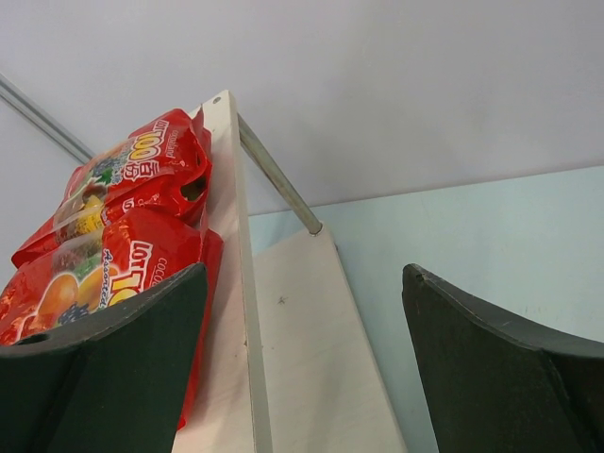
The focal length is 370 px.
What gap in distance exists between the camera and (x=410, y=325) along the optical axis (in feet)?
0.45

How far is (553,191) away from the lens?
551mm

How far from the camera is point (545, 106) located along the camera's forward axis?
0.49 m

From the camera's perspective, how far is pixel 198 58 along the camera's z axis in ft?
1.88

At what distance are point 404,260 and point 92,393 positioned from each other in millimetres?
575

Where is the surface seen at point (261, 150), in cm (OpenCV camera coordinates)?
(-6.3, -11.1, 52.5)

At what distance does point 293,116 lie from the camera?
619 millimetres

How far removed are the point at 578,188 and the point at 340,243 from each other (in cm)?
38.5

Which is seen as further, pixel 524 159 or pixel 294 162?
pixel 294 162

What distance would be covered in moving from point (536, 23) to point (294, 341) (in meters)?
0.50

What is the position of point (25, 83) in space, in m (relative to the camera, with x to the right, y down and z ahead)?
(-0.555, -0.286, 0.719)

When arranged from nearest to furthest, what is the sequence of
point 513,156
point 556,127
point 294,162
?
point 556,127 < point 513,156 < point 294,162

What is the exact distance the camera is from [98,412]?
7.2 centimetres

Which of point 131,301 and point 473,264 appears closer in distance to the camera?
point 131,301

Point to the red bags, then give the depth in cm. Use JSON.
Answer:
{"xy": [105, 275], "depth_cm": 22.7}

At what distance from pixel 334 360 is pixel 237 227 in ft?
0.94

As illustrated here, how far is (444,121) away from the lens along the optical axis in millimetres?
552

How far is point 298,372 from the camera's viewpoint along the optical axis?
0.51 m
